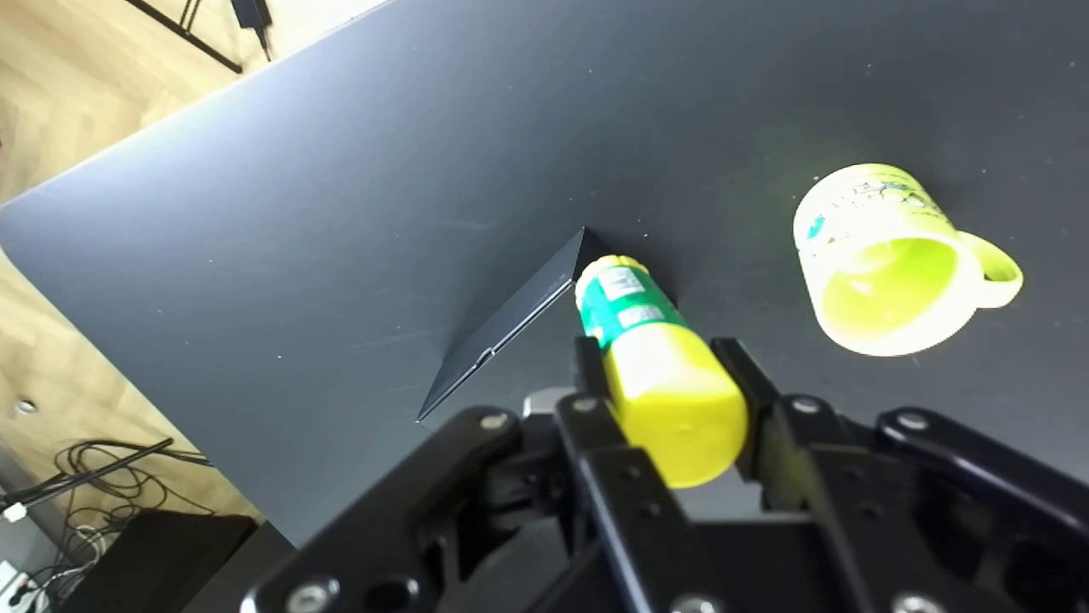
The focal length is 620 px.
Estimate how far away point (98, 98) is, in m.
1.464
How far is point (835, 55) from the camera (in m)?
0.377
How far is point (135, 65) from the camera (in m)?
1.397
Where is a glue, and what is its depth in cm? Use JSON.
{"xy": [659, 368], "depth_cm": 14.4}
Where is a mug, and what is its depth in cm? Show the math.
Location: (869, 226)
Opposite edges: (802, 200), (959, 330)
Size in pixels = sqrt((959 - 802)^2 + (330 - 200)^2) = 204 px
Physical size ≈ 12.4 cm
Depth = focal length * physical size / size in pixels = 620 * 12.4 / 204 = 37.7 cm
